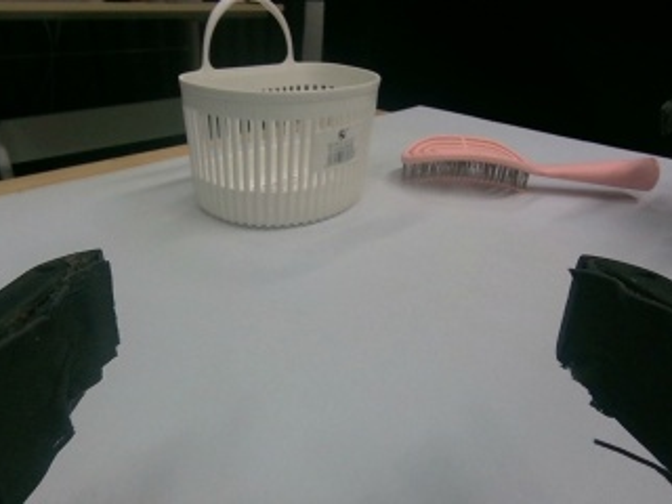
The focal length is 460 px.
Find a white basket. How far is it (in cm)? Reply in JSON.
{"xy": [278, 118], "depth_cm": 30.1}
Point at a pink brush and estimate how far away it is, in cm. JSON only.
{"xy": [444, 158], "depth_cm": 42.2}
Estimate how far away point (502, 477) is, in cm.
17.1
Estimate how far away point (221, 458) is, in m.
0.176
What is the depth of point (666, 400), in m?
0.071
